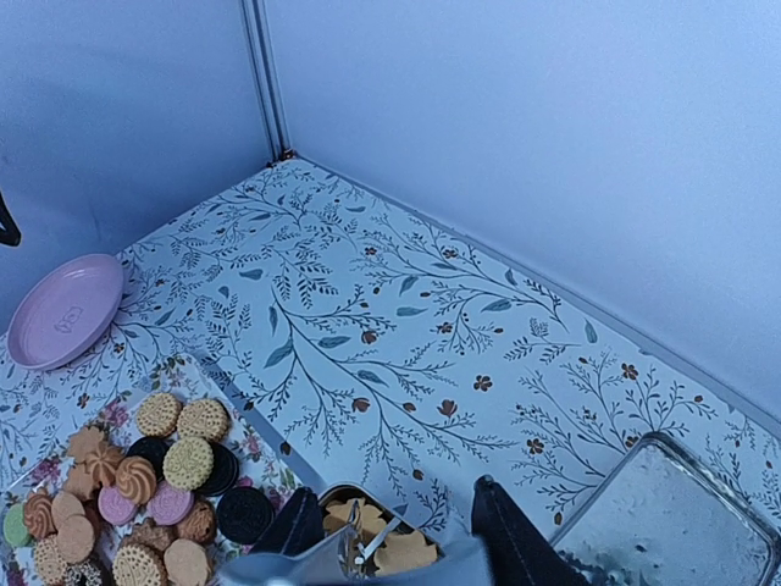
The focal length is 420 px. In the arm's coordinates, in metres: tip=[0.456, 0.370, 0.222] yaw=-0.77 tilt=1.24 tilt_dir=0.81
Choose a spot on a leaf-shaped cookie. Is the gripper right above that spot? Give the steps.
Leaf-shaped cookie: at (408, 552)
Where the gripper would land: (412, 584)
Error right in the picture ≈ -0.001 m
Error up in the picture ≈ 0.017 m
Picture right, in the arm's axes = (cos(yaw), sin(yaw)) = (cos(-0.77), sin(-0.77)) = (0.718, -0.696)
Picture up, in the arm's axes = (-sin(yaw), cos(yaw)) = (0.696, 0.718)
Move = error right × picture right + error up × picture up = -0.001 × (0.718, -0.696) + 0.017 × (0.696, 0.718) = (0.011, 0.013) m
New position = tip + move = (0.456, 0.370) + (0.011, 0.013) = (0.467, 0.383) m
Distance to move = √(0.011² + 0.013²) = 0.017 m
Lined up (within 0.02 m)? 0.017 < 0.02, so yes
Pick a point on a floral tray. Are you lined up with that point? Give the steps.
Floral tray: at (179, 375)
Where the gripper would land: (412, 584)
Error right in the picture ≈ -0.222 m
Error up in the picture ≈ 0.182 m
Picture right, in the arm's axes = (cos(yaw), sin(yaw)) = (cos(-0.77), sin(-0.77)) = (0.718, -0.696)
Picture up, in the arm's axes = (-sin(yaw), cos(yaw)) = (0.696, 0.718)
Move = error right × picture right + error up × picture up = -0.222 × (0.718, -0.696) + 0.182 × (0.696, 0.718) = (-0.033, 0.285) m
New position = tip + move = (0.456, 0.370) + (-0.033, 0.285) = (0.423, 0.655) m
Distance to move = √((-0.033)² + 0.285²) = 0.287 m
Lined up (within 0.02 m)? 0.287 ≥ 0.02, so no
